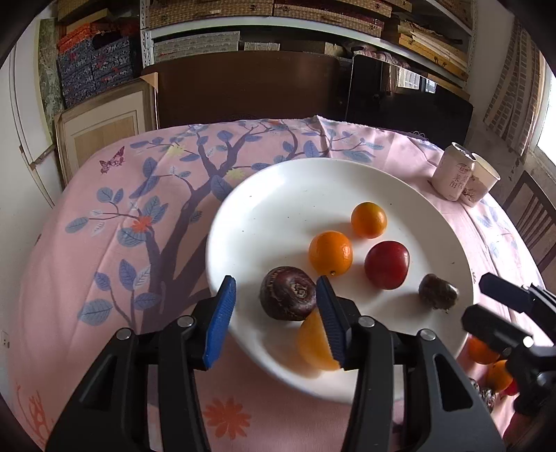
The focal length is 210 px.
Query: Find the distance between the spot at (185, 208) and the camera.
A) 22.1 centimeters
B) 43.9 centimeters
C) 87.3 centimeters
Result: A
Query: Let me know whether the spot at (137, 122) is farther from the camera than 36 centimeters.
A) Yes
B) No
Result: A
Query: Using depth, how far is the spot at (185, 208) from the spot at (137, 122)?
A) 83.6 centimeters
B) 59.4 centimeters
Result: A
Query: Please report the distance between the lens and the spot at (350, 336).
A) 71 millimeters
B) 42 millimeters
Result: A
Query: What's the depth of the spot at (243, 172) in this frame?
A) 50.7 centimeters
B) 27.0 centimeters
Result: B
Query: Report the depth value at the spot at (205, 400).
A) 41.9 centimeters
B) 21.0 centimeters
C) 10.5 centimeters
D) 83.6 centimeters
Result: C
